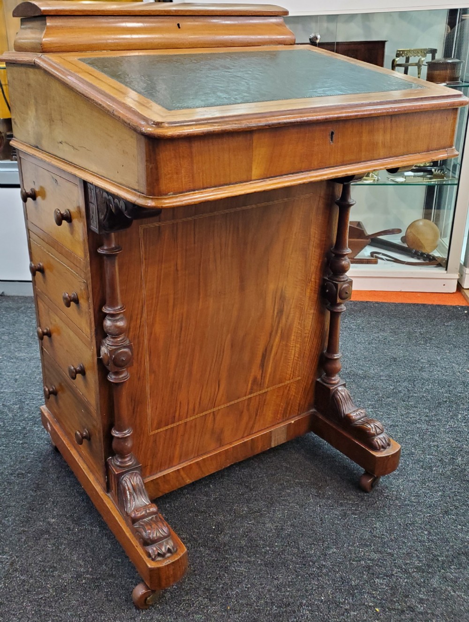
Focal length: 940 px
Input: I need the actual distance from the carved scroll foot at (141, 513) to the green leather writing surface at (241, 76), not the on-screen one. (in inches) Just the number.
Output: 28.7
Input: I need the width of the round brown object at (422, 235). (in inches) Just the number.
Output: 4.0
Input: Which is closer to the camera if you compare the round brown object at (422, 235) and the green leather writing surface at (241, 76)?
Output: green leather writing surface
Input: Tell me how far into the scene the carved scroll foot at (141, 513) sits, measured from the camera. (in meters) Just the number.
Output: 1.578
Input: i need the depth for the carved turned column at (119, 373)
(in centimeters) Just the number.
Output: 153.6
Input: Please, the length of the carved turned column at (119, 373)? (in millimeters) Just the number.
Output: 602
